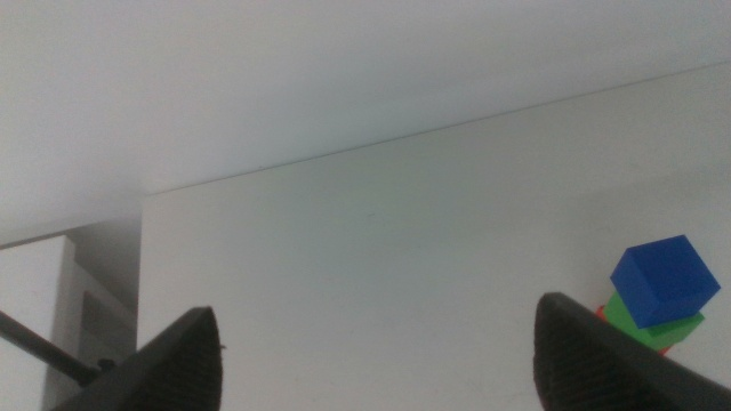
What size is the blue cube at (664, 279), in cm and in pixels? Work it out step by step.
Physical size: about 6.4 cm
Opposite edges: (625, 302), (700, 259)
Size in pixels = sqrt((700 - 625)^2 + (302 - 259)^2) = 86 px
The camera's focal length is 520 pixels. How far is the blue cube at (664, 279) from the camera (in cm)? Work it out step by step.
Distance = focal length * physical size / size in pixels = 520 * 6.4 / 86 = 38.7 cm
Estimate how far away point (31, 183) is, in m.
0.644
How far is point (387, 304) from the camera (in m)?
0.573
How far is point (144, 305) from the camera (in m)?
0.620
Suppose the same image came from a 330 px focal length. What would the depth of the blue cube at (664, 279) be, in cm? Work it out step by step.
Distance = focal length * physical size / size in pixels = 330 * 6.4 / 86 = 24.6 cm
